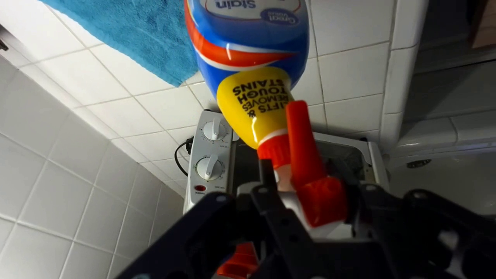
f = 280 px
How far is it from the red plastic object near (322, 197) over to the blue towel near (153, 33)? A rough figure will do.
36 centimeters.
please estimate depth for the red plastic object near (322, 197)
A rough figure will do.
13 centimeters.
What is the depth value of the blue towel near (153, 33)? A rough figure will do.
40 centimeters.
